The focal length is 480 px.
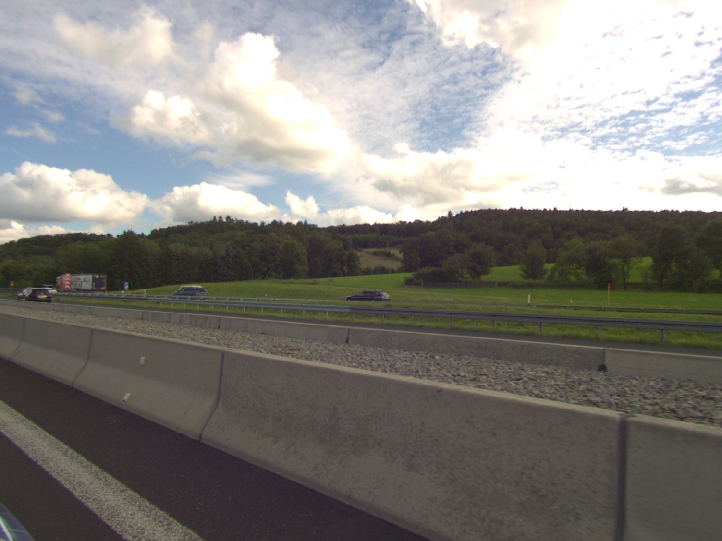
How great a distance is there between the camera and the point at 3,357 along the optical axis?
9.43 m

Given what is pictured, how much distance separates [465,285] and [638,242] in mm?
26267

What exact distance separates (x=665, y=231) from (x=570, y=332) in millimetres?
64538

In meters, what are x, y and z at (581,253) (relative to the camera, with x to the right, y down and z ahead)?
(33.21, -2.45, 70.97)

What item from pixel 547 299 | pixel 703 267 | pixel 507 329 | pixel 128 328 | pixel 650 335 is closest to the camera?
pixel 128 328

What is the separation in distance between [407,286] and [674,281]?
38.7m

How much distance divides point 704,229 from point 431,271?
4148 cm

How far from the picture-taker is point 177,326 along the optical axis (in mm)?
9800

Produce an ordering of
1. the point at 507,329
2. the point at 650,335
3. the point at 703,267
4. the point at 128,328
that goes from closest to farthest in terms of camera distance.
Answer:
the point at 128,328 → the point at 650,335 → the point at 507,329 → the point at 703,267

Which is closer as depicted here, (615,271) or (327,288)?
(615,271)

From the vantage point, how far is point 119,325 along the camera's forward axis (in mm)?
10392

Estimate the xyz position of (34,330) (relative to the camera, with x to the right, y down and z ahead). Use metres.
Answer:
(-5.83, 1.04, 8.73)

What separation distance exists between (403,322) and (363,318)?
11.2ft

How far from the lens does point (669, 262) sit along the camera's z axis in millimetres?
66900

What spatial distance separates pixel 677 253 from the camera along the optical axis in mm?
65689

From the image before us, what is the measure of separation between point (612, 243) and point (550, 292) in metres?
14.9

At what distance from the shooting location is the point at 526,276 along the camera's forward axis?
75.6 metres

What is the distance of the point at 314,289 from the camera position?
73.7 metres

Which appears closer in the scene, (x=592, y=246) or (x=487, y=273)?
(x=592, y=246)

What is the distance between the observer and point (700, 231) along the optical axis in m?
71.5

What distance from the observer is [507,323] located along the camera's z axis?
2240cm

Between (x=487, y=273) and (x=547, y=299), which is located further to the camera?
(x=487, y=273)

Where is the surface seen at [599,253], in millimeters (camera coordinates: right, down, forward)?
(35153, -2454, 69532)
